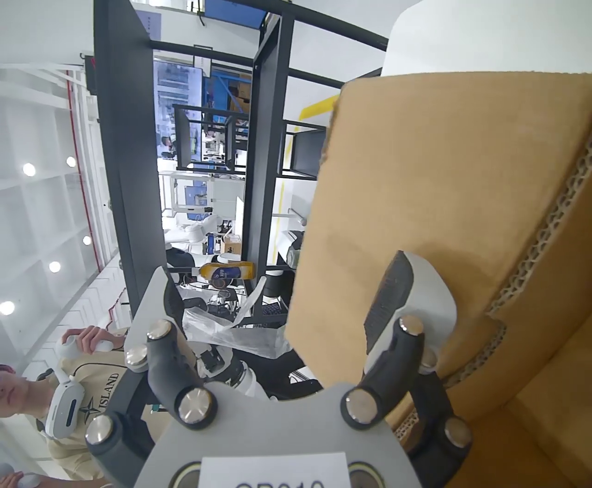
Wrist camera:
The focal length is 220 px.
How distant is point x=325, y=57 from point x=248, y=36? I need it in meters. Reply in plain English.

The direct distance between point x=248, y=36 and point x=325, y=57 works out to 2.456 m.

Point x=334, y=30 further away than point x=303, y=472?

yep

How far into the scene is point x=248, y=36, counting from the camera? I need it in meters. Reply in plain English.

Looking through the camera, point x=248, y=36 is about 3.243 m away.

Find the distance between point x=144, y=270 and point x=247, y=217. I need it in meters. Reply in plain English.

The vector from point x=144, y=270 to point x=247, y=217 has a length of 0.385 m.

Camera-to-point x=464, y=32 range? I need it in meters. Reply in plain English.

In camera coordinates, point x=464, y=32 has a depth of 0.232 m.

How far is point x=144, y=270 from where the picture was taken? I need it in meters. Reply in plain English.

Looking through the camera, point x=144, y=270 is about 0.623 m away.

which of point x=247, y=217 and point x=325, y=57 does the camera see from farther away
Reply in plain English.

Depth comparison of point x=247, y=217 and point x=325, y=57: the farther is point x=325, y=57.

